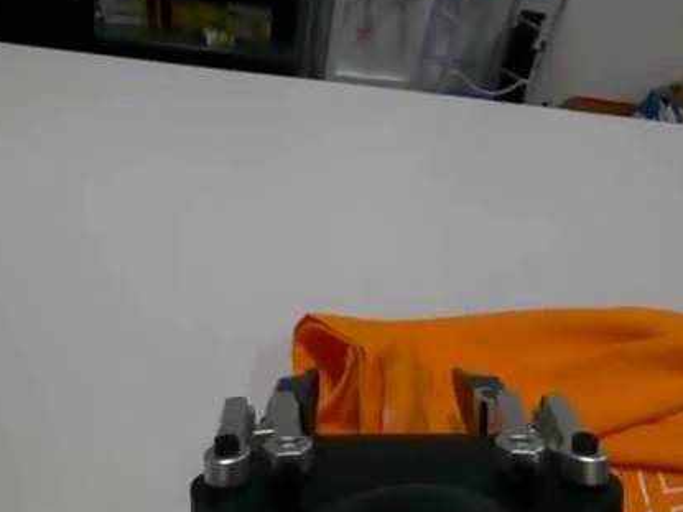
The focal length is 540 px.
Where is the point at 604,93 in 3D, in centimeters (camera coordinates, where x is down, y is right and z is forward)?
(-70.2, 113.6, 227.7)

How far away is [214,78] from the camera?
570 millimetres

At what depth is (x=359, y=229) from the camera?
39.1cm

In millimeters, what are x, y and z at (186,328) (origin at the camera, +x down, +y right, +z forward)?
(38, -82, 290)

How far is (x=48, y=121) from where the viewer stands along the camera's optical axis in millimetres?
443

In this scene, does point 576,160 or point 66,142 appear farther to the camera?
point 576,160

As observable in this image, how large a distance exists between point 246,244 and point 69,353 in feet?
0.414

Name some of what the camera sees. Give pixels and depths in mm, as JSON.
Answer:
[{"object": "T-shirt", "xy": [606, 369], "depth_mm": 294}]

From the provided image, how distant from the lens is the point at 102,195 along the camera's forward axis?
0.374 metres

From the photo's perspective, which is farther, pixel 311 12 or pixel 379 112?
pixel 311 12

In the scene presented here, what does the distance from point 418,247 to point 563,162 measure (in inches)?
10.07

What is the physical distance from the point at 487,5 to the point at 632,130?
4.978 feet

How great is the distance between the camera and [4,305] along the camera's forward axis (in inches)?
11.15

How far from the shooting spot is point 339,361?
28.1 centimetres

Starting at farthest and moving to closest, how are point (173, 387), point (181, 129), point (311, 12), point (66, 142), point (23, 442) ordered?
point (311, 12) > point (181, 129) > point (66, 142) > point (173, 387) > point (23, 442)

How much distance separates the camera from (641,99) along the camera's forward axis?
7.632 feet

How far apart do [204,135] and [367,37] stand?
1288 mm

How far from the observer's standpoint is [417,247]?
38.3cm
